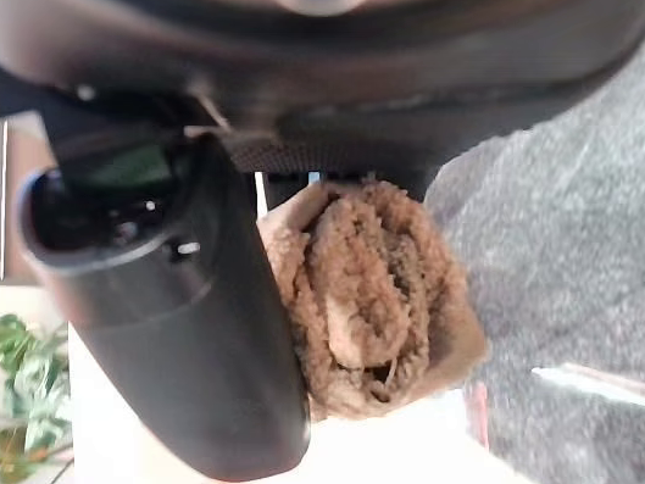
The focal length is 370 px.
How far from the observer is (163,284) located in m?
0.062

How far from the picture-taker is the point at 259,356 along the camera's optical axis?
0.248ft

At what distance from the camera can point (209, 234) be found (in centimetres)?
6.4

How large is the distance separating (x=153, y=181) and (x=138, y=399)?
4.6 cm

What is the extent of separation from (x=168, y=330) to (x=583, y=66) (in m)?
0.080

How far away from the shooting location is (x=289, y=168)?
0.084 m

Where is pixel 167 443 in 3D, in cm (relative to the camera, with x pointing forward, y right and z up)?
(7.8, -3.5, -4.5)

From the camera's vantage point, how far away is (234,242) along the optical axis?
0.069 meters

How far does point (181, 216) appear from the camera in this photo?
60 millimetres

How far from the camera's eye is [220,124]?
0.067 m

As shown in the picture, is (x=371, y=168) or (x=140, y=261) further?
(x=371, y=168)

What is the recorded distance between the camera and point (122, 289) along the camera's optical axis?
0.060 meters

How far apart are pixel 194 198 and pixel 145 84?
1.8cm

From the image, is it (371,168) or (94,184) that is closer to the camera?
(94,184)

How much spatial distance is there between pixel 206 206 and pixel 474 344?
0.070m

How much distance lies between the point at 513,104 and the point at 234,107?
4.5cm

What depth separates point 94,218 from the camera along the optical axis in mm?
62

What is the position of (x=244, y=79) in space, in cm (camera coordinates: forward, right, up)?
(5.7, -1.2, 2.4)

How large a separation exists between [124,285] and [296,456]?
53mm

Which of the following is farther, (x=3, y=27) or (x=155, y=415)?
(x=155, y=415)

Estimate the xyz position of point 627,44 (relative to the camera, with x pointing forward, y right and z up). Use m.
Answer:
(0.056, 0.043, 0.028)
